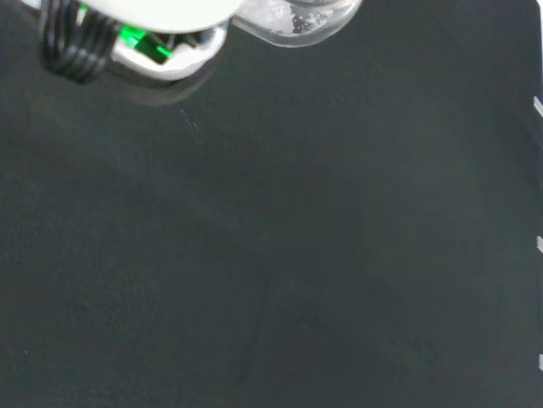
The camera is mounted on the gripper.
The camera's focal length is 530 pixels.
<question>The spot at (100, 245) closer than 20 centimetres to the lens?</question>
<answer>no</answer>
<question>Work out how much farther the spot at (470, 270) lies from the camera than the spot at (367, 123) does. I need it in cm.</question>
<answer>approximately 7.9 centimetres</answer>
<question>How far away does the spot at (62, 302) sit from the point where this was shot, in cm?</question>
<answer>approximately 28.6 centimetres</answer>
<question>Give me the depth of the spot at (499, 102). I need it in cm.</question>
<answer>approximately 77.2 centimetres</answer>
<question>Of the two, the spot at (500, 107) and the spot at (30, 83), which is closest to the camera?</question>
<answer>the spot at (30, 83)</answer>
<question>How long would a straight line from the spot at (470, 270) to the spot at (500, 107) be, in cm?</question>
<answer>approximately 29.0 centimetres</answer>
